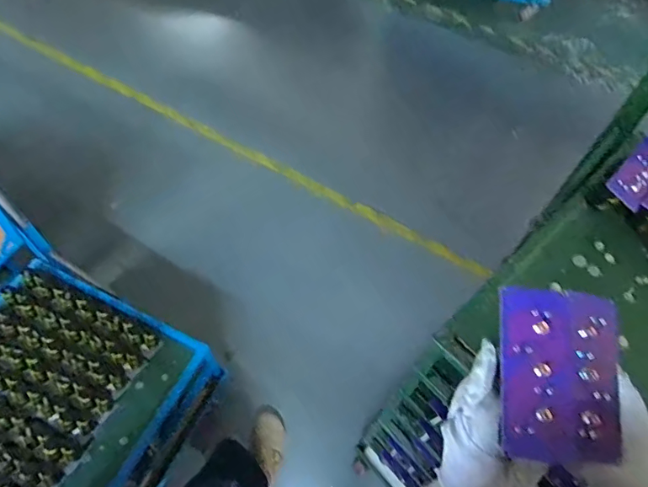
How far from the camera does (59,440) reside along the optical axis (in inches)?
40.73

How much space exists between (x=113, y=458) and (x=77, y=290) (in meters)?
0.417

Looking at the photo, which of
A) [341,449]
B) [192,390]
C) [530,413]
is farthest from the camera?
[341,449]

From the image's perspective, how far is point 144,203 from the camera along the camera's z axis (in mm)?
1854

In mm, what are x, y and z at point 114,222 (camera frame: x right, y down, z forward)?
(-810, -83, 1823)

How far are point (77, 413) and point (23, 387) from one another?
0.491 ft

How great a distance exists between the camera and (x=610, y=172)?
0.698 m

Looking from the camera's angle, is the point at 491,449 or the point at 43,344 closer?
the point at 491,449

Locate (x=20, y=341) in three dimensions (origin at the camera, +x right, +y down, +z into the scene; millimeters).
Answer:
(-724, 234, 1128)

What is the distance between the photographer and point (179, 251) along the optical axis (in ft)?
6.194

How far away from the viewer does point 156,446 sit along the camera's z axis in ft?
3.821

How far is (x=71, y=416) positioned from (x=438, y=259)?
1.255 m

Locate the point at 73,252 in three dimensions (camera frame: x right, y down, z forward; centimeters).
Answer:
(-93.7, 3.3, 176.9)

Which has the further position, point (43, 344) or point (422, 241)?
point (422, 241)

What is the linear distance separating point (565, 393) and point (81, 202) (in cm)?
180.8

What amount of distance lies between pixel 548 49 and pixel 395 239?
4.978ft

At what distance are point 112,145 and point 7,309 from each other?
0.850 metres

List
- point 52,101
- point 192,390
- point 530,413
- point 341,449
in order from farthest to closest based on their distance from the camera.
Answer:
point 52,101, point 341,449, point 192,390, point 530,413

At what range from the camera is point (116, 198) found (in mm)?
1829

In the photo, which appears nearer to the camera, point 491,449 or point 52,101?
point 491,449

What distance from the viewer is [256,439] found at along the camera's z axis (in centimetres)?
134.8

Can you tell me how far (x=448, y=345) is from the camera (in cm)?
60.4

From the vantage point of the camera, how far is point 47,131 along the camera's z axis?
174.5cm
